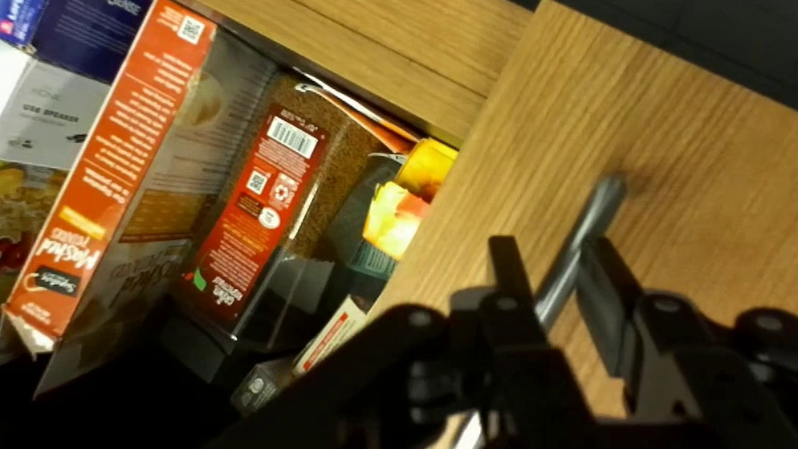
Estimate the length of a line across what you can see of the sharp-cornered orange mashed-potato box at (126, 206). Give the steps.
Physical span ≈ 9.2 cm
Opposite edges: (68, 177), (191, 239)
Span in pixels = √((191 - 68)² + (239 - 177)²) = 138 px
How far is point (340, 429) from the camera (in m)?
0.09
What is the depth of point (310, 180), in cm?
38.6
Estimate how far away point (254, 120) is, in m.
0.42
